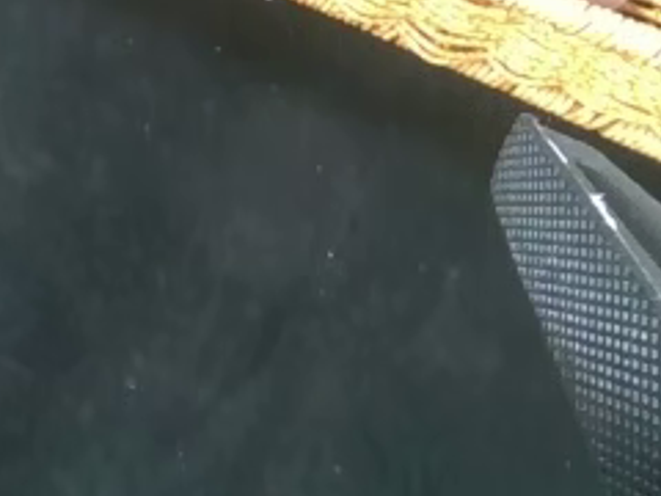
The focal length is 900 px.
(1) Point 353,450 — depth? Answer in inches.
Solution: Point 353,450 sits about 11.4 inches away.
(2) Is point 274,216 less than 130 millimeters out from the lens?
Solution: no
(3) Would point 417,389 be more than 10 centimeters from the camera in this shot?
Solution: yes
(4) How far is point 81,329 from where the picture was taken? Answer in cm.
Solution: Around 28.6 centimeters.
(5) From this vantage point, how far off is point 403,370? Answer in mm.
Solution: The depth is 294 millimeters.
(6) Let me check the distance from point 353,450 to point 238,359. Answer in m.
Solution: Looks like 0.044 meters.
